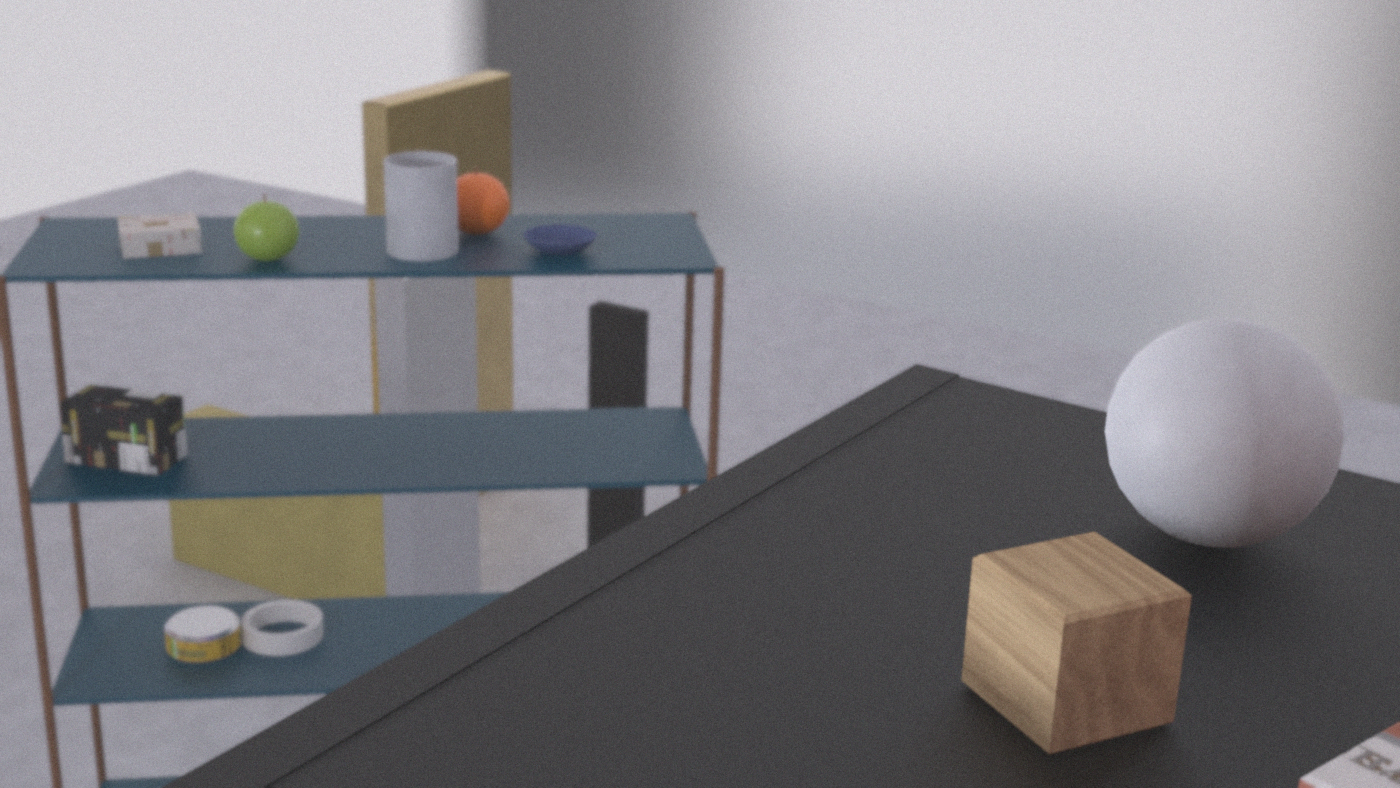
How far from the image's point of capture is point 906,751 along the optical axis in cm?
35.8

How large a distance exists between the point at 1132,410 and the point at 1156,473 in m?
0.02

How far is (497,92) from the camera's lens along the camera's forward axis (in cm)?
353.7

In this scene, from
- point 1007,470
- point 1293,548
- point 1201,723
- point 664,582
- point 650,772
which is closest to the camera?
point 650,772

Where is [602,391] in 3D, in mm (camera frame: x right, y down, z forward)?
(-181, -5, 3338)

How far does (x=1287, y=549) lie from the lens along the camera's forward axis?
451mm

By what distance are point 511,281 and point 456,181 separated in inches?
70.08

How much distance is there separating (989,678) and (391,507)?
261.0cm

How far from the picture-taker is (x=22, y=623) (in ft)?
10.53

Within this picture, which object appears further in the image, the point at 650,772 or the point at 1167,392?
the point at 1167,392

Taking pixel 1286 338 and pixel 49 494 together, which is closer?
pixel 1286 338

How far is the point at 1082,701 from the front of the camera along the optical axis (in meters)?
0.36

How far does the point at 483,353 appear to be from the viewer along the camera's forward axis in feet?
12.06

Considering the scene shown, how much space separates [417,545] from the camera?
2934 mm

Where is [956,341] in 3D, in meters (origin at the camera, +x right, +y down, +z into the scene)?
(0.685, -0.140, 4.810)

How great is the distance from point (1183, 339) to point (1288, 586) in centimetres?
6.4

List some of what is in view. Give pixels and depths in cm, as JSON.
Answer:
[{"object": "cube", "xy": [1074, 640], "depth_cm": 34.9}]

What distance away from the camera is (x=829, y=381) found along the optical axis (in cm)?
449.3
